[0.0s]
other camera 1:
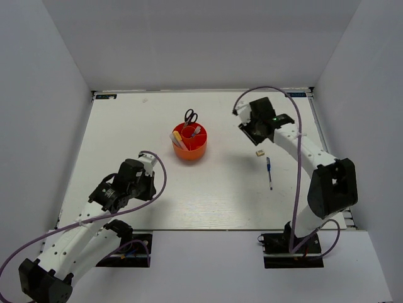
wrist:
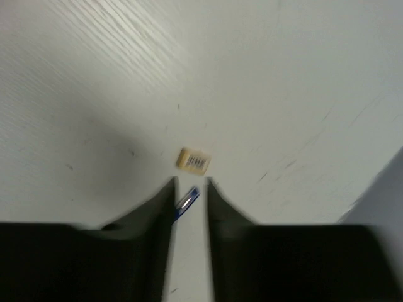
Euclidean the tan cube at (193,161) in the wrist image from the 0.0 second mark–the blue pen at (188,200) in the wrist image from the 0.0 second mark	2.1 inches
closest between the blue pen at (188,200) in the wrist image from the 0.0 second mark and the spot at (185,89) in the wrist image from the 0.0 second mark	The spot at (185,89) in the wrist image from the 0.0 second mark
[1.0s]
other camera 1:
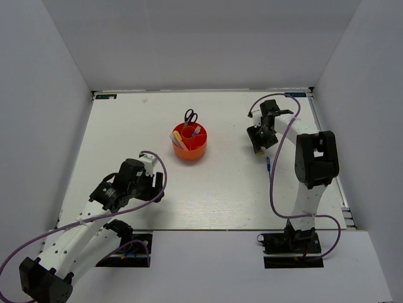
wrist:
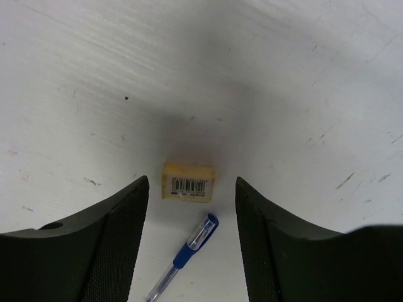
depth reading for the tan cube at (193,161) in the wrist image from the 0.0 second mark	10.6 inches
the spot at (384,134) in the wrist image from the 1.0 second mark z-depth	5.7 inches
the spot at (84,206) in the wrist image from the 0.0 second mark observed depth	10.2 inches
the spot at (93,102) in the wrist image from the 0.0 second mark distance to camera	9.0 inches
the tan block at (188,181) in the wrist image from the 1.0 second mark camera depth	6.0 inches
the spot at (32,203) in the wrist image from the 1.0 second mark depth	7.1 inches
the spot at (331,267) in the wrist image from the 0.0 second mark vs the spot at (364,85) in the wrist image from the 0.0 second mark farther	The spot at (364,85) in the wrist image from the 0.0 second mark
